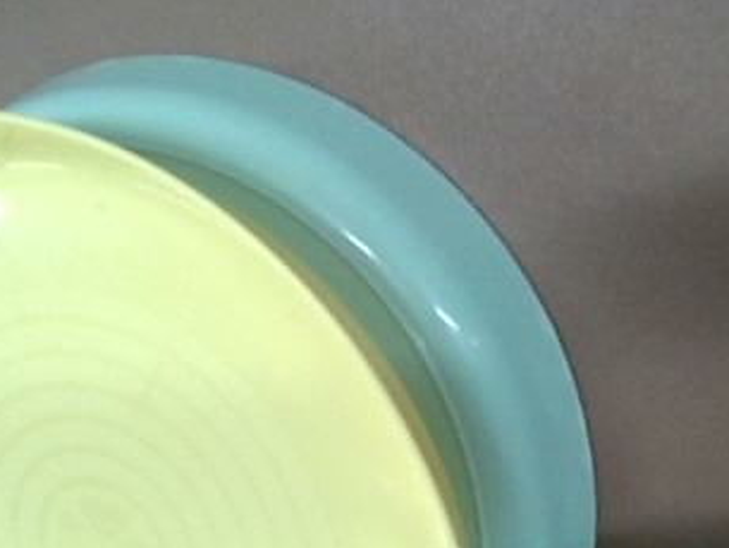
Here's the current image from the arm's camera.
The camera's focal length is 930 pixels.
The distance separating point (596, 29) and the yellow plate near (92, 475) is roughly 0.141 m.
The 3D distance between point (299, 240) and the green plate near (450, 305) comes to 0.030 m.
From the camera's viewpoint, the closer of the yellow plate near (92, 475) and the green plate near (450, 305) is the green plate.
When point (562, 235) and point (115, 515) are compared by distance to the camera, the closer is point (562, 235).
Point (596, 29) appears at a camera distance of 0.163 m.
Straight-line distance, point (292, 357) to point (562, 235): 0.056 m.
